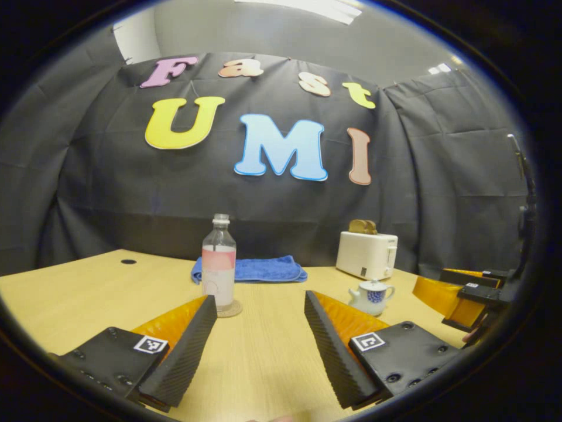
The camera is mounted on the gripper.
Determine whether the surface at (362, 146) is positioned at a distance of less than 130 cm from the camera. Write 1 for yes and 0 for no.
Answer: 1
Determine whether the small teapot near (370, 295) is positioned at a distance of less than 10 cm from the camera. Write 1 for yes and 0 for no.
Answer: 0
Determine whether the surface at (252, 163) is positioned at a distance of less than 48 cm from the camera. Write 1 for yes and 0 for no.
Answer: 0
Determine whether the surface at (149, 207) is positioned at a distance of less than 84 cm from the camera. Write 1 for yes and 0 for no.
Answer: 1
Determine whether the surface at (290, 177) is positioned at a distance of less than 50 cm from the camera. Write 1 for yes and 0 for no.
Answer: 0
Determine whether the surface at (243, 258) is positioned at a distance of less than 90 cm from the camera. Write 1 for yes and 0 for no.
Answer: 1
